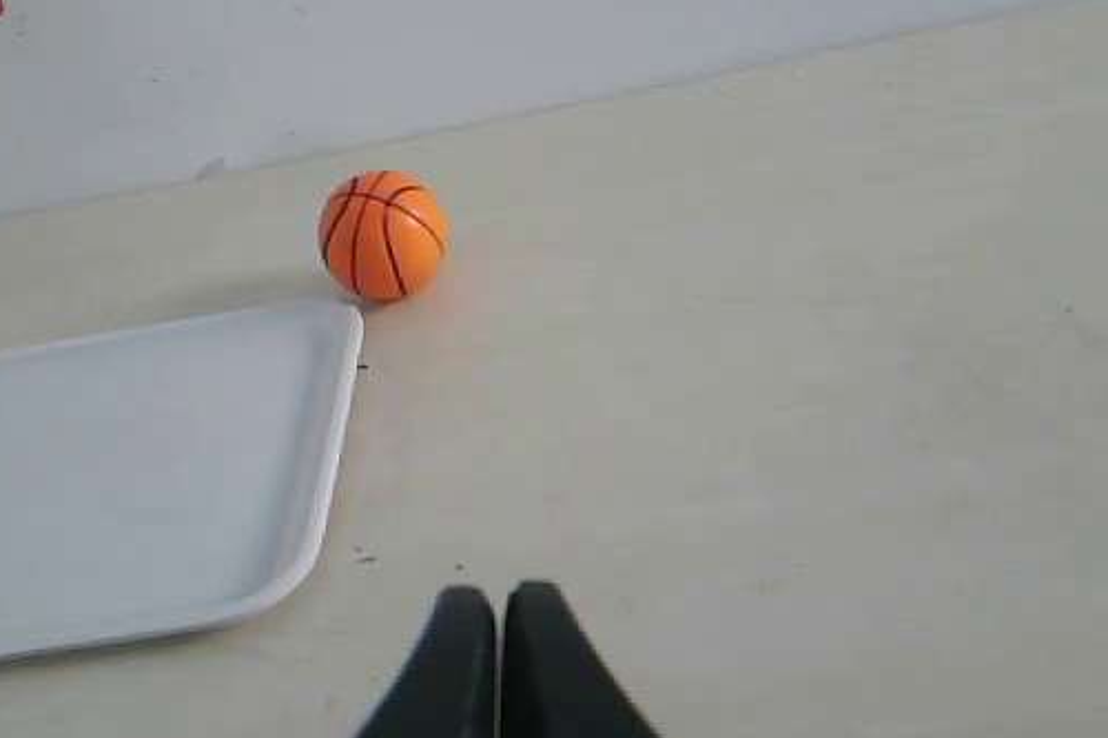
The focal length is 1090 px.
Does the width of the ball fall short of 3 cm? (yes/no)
No.
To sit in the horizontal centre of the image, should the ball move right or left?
right
